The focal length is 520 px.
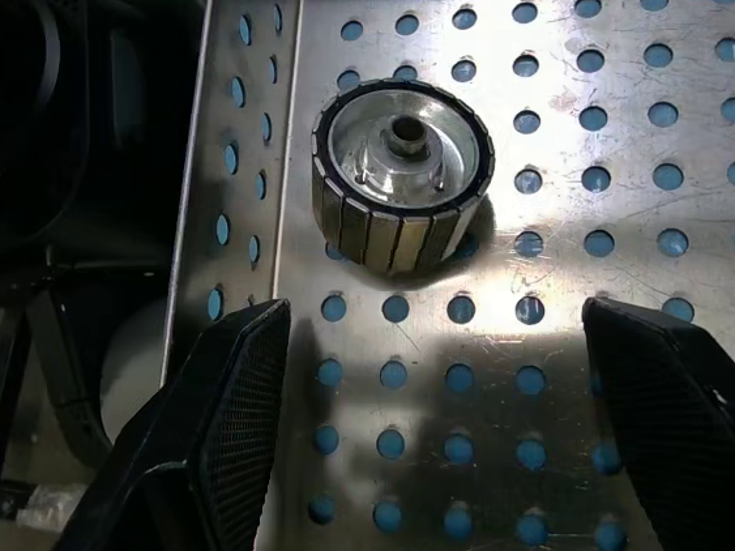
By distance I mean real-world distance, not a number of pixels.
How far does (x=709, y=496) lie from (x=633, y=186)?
0.246 feet

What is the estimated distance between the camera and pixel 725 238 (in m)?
0.113

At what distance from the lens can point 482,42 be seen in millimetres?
132

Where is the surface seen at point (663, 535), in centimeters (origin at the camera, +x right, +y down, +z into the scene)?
(4.3, 3.8, 7.3)

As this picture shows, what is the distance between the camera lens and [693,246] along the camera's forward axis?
111mm

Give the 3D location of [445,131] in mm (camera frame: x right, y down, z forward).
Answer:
(17, -31, 109)

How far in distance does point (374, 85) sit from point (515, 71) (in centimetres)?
4.3

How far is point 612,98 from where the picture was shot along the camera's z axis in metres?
0.124

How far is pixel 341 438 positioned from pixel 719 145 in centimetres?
11.0

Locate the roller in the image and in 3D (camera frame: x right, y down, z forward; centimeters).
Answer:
(402, 171), at (0.7, -2.0, 10.1)

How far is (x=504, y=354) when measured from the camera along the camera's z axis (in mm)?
108

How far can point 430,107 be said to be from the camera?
0.109 m

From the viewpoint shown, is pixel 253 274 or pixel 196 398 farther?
pixel 253 274

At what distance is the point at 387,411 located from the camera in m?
0.110

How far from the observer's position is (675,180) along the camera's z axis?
119mm

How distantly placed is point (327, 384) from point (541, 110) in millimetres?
84

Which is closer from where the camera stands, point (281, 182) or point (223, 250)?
point (223, 250)

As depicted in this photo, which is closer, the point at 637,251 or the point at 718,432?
the point at 718,432
